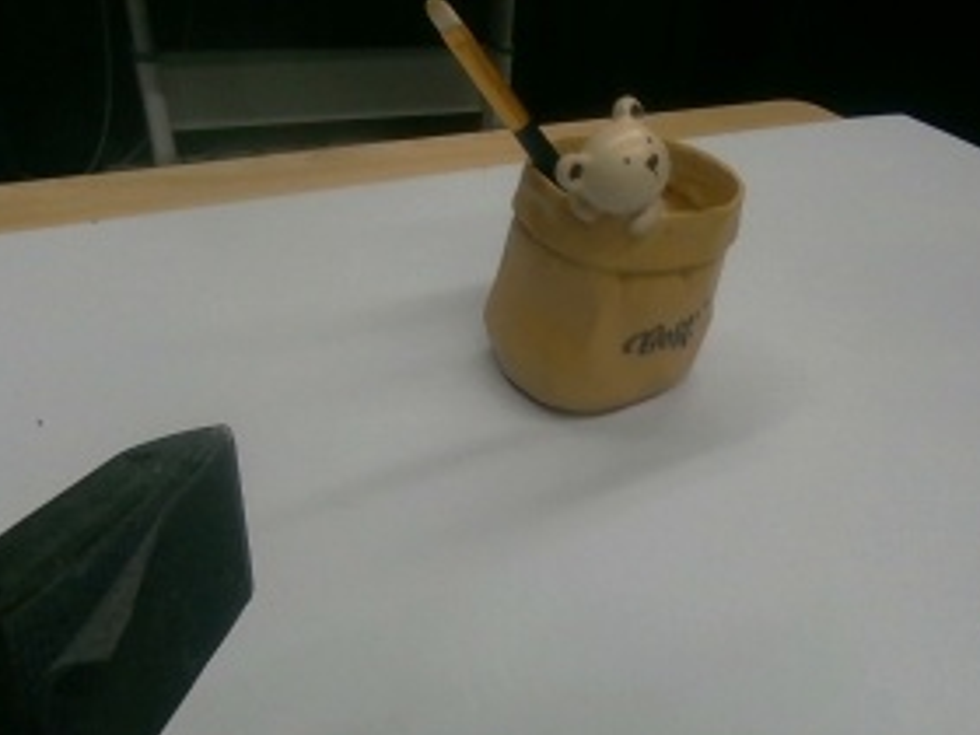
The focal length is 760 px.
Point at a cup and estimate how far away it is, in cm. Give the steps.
Pixel: (600, 288)
Opposite edges: (504, 247), (711, 299)
Size in pixels = √((711 - 504)² + (299 - 247)²) = 213 px
Real size ≈ 7.4 cm
Distance = focal length · real size / size in pixels = 760 · 7.4 / 213 = 26.4 cm
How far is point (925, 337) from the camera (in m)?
0.351
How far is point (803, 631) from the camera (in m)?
0.215
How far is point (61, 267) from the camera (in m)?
0.309
